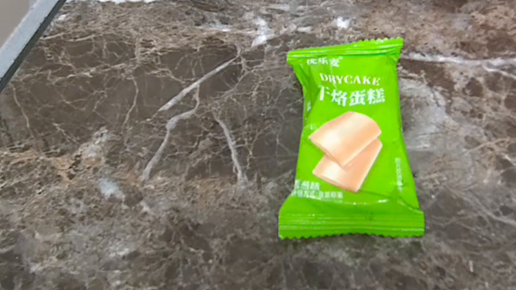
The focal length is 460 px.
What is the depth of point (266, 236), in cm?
18.0
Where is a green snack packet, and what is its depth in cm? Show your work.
Location: (351, 139)
Edges: (348, 45), (351, 233)
Apparent span = √((351 - 348)² + (233 - 45)²) = 188 px
Actual span ≈ 7.8 cm
Distance from the camera = focal length · actual span / apparent span = 460 · 7.8 / 188 = 19.1 cm
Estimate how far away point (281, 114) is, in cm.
21.3
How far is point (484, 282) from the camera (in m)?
0.161
